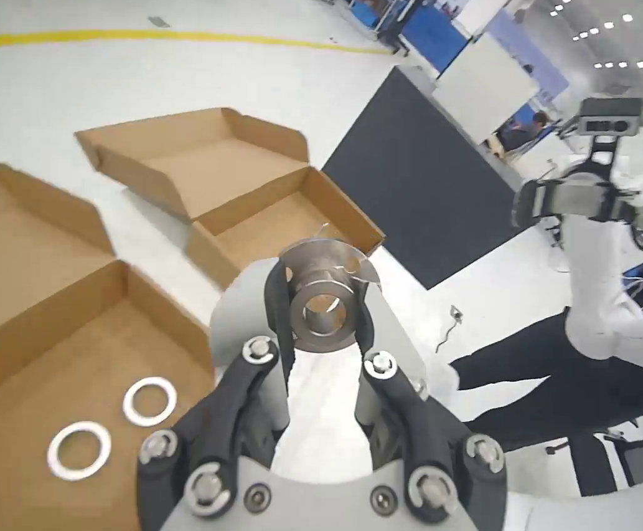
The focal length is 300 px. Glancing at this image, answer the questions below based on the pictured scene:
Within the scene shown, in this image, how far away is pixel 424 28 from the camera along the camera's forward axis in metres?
5.678

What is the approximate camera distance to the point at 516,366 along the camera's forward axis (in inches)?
41.38

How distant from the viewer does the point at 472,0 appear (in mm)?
5472

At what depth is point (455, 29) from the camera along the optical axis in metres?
5.468

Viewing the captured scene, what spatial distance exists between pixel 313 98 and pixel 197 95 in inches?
49.73

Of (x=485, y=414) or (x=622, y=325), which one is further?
(x=485, y=414)

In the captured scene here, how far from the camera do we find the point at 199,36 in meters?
2.290

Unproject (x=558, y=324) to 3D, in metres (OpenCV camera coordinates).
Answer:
(0.753, 0.184, 0.909)

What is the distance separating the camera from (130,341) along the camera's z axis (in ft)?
1.084

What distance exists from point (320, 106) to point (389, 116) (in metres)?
1.968

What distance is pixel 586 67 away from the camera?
203.29 inches

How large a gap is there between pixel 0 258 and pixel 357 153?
115.3 cm

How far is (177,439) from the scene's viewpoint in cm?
6.8

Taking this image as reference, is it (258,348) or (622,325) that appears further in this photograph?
(622,325)

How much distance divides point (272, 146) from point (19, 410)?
580 millimetres

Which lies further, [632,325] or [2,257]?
[632,325]

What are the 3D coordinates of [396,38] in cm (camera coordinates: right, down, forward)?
(141.2, -429.5, 579.6)
